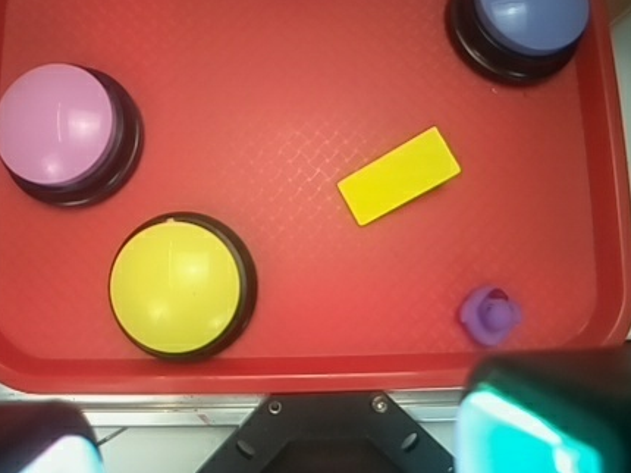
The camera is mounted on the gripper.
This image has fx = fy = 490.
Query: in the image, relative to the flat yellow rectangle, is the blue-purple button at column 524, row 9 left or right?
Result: Right
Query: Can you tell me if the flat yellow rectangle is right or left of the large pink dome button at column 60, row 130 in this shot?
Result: Right
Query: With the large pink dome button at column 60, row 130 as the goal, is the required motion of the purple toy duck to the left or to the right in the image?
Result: Left
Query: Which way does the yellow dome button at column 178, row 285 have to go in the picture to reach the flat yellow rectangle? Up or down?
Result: Up
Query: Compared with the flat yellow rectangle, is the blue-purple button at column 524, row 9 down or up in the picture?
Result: Up
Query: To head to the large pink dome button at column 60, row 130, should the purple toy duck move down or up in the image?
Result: Up
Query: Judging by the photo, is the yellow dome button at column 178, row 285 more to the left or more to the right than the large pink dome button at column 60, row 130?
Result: Right
